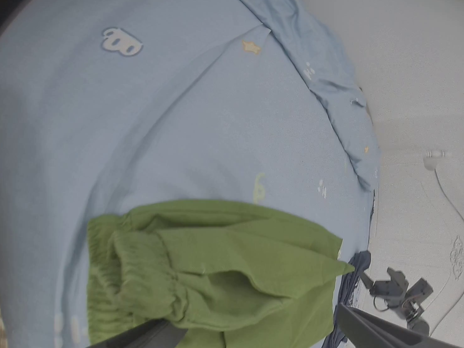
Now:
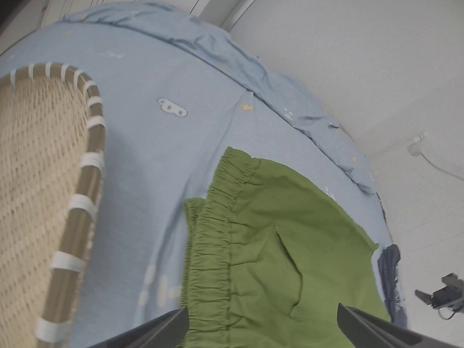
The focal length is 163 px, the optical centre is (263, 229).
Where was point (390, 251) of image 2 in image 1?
[362, 257]
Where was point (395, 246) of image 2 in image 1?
[368, 253]
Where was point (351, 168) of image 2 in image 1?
[358, 159]
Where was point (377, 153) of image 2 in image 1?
[391, 147]
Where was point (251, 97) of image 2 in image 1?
[265, 35]
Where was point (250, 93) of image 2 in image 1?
[267, 30]
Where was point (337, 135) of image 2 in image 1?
[359, 116]
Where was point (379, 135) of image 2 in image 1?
[400, 129]
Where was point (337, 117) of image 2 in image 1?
[365, 92]
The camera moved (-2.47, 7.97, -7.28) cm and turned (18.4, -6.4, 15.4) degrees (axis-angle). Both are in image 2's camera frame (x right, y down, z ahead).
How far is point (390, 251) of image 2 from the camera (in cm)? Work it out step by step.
In image 1: (362, 257)
Lens distortion: too large to triangulate
Depth by eye ≈ 58.1 cm
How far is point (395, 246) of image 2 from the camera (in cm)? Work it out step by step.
In image 1: (368, 253)
Lens distortion: too large to triangulate
Depth by eye ≈ 59.7 cm
